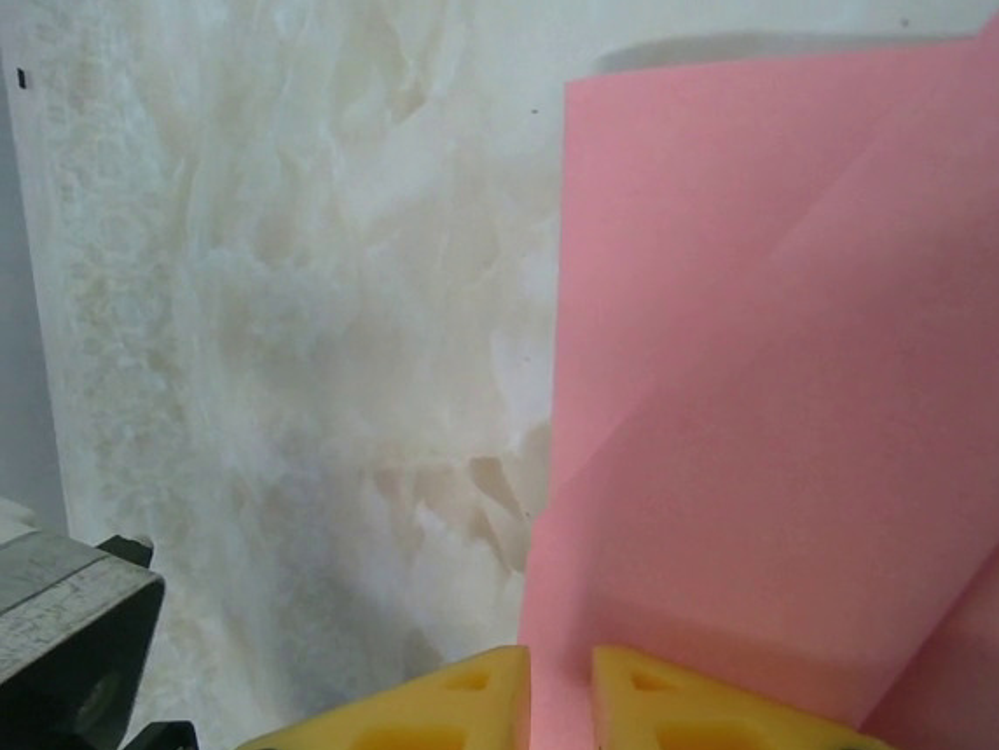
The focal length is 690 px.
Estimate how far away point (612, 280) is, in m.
0.090
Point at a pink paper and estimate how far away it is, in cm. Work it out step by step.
Position in the image: (793, 507)
Edge pixels: (701, 321), (996, 545)
Size in pixels = √((996 - 701)² + (545 - 321)²) = 370 px
Physical size ≈ 3.5 cm
Distance = focal length · physical size / size in pixels = 690 · 3.5 / 370 = 6.5 cm
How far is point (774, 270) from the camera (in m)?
0.068
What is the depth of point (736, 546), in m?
0.073
